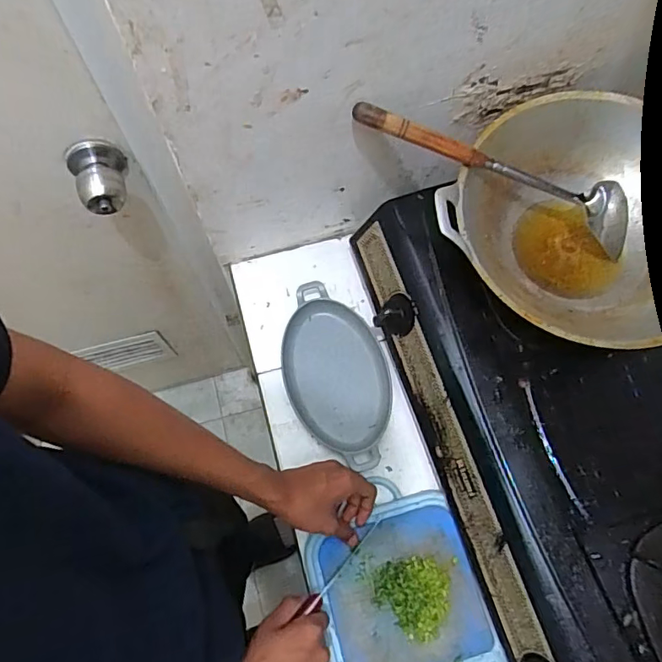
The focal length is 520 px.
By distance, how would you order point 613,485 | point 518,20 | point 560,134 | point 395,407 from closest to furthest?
point 518,20
point 613,485
point 560,134
point 395,407

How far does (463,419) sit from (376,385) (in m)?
0.144

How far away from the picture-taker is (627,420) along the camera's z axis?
0.561 m

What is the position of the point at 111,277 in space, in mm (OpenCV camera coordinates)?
(-368, -90, 867)

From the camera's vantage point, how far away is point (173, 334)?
1133 millimetres

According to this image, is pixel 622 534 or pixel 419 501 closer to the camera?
pixel 622 534

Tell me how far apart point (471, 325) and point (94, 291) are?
2.141 feet

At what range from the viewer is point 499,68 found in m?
0.542

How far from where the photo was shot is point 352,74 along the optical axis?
1.608 ft

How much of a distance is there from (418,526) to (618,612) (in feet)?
0.709

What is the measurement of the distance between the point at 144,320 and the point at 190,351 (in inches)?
8.32

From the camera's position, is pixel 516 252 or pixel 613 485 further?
pixel 516 252

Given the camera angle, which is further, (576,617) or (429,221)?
(429,221)

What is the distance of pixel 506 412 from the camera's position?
57.3 cm

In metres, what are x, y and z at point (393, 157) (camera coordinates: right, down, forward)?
(0.078, -0.214, 0.636)

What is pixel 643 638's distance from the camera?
1.641ft

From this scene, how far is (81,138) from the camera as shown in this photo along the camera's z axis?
57.1cm

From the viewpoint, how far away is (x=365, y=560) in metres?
0.607

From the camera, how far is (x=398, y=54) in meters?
0.485

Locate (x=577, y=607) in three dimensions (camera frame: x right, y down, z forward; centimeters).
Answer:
(24.4, 27.3, 51.0)

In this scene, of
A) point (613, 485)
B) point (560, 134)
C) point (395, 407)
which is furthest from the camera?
point (395, 407)

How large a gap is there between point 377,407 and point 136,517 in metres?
0.383

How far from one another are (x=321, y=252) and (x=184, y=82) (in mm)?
359
